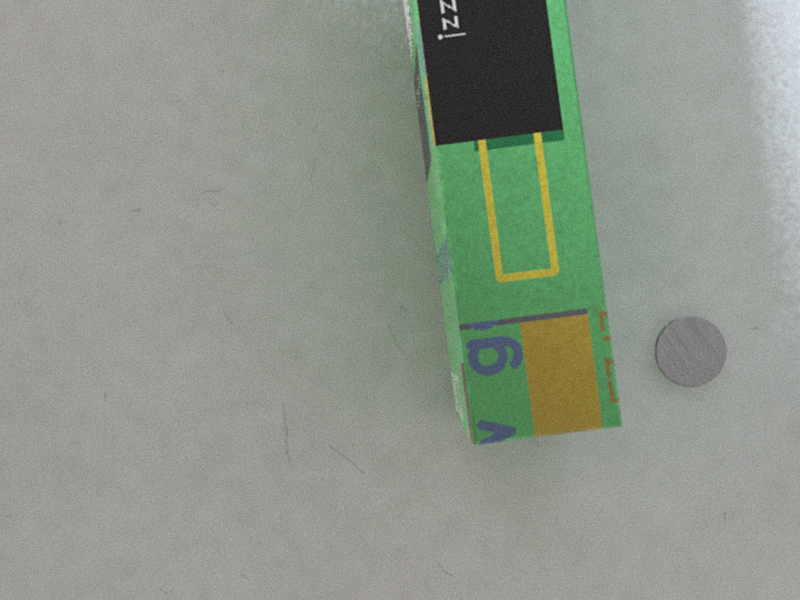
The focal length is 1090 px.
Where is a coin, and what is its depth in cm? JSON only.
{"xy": [690, 351], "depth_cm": 35.0}
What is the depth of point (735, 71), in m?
0.35
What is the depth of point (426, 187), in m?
0.35
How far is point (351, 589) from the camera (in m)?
0.35
